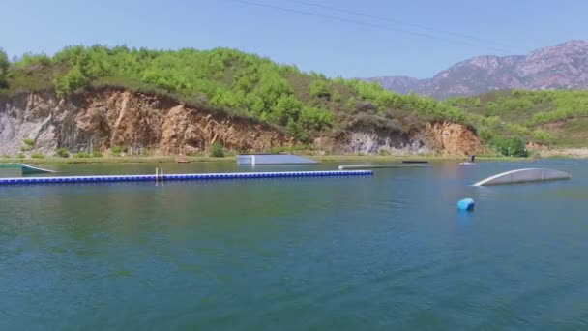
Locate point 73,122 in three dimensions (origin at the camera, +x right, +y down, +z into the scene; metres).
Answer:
(-32.72, -6.37, 71.56)

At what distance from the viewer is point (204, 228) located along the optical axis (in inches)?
739

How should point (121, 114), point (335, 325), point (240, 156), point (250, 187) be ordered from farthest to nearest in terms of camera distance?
point (121, 114) > point (240, 156) > point (250, 187) > point (335, 325)

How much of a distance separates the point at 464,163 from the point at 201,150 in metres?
41.7

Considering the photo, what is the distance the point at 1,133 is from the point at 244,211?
59.8 metres

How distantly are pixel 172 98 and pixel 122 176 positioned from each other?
1659 inches

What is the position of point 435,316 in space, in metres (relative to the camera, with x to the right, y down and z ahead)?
(2.91, 3.11, 9.92)

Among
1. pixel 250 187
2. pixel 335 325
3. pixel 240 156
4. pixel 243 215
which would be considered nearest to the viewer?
pixel 335 325

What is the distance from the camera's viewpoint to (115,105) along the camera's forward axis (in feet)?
246

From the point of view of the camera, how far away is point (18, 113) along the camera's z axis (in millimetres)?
69750

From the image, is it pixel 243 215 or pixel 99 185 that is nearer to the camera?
pixel 243 215

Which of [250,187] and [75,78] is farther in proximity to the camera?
[75,78]

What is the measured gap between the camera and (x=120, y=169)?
49.7 m

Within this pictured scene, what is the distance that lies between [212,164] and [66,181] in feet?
87.7

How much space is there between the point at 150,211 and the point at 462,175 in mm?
35004

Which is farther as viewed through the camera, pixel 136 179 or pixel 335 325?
pixel 136 179

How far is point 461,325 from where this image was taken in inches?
375

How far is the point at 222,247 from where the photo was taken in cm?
1569

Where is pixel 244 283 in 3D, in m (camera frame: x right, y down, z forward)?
(-1.23, 2.91, 11.95)

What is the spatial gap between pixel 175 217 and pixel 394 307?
13474mm

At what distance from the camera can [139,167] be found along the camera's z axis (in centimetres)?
5344

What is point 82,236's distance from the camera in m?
17.4

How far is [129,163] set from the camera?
207 ft
